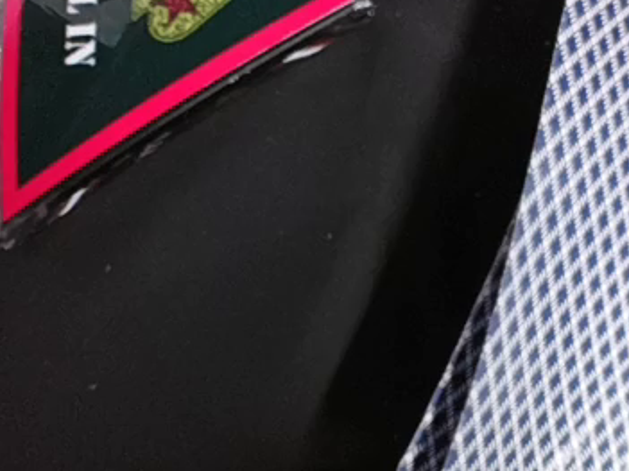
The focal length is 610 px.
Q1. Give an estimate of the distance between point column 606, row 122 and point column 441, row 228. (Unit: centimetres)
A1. roughly 3.1 cm

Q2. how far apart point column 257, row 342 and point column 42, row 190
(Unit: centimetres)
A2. Looks like 4.0 cm.

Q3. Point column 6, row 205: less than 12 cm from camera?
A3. Yes.

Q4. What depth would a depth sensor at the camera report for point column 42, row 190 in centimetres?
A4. The depth is 8.2 cm.

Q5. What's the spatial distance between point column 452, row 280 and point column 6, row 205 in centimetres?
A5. 7.0 cm

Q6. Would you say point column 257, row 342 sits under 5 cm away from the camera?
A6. No.

